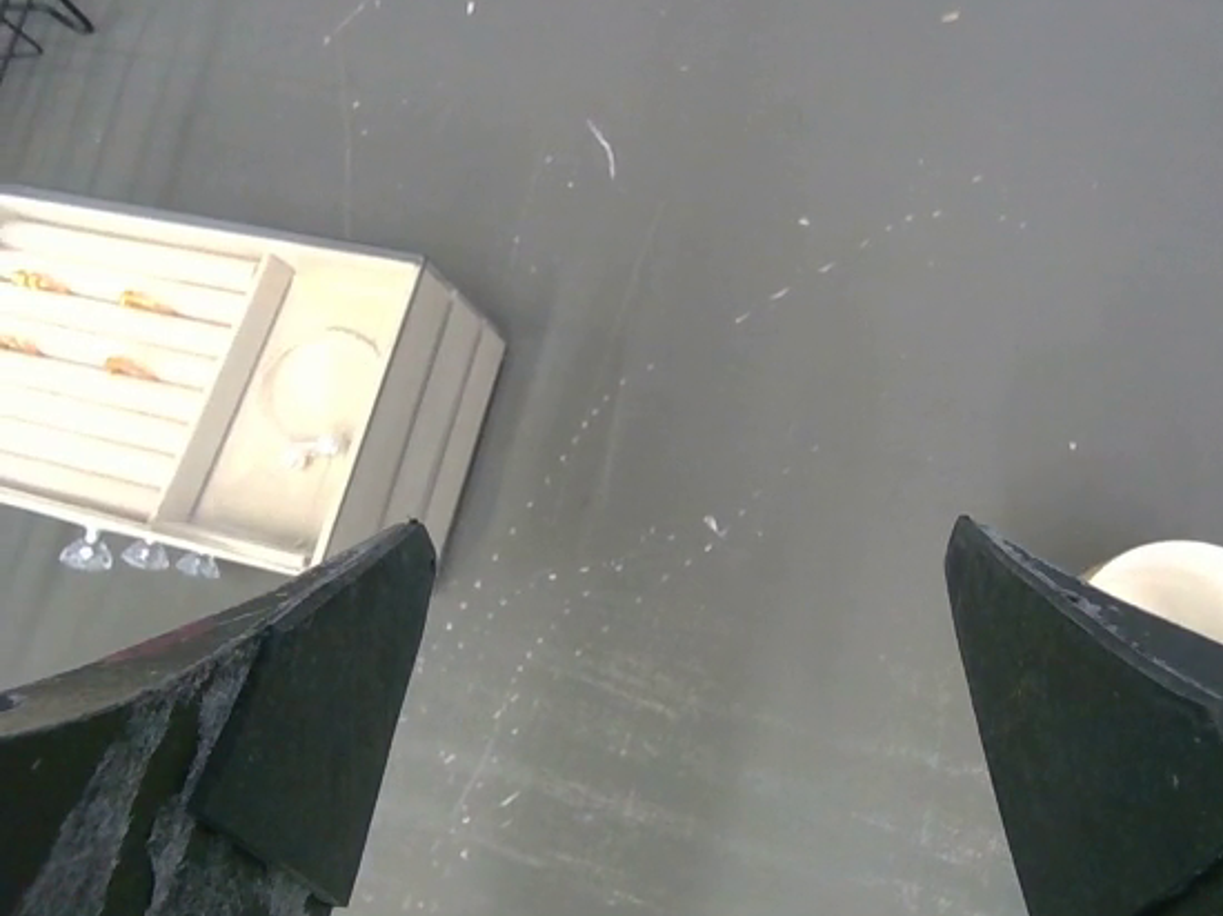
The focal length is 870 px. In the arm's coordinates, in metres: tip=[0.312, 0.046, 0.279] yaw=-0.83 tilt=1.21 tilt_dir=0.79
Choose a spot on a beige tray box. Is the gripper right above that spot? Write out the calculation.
Beige tray box: at (290, 405)
Spot straight below the gripper: (768, 653)
Offset right in the picture ≈ -0.200 m
Offset up in the picture ≈ 0.099 m
Picture right, in the arm's axes = (cos(yaw), sin(yaw)) = (cos(-0.83), sin(-0.83)) = (0.675, -0.738)
Picture up, in the arm's axes = (-sin(yaw), cos(yaw)) = (0.738, 0.675)
Move = offset right × picture right + offset up × picture up = -0.200 × (0.675, -0.738) + 0.099 × (0.738, 0.675) = (-0.062, 0.214) m
Target = tip + move = (0.312, 0.046) + (-0.062, 0.214) = (0.250, 0.260) m
Length of the move = √((-0.062)² + 0.214²) = 0.223 m
Lined up (within 0.02 m)? 0.223 ≥ 0.02, so no
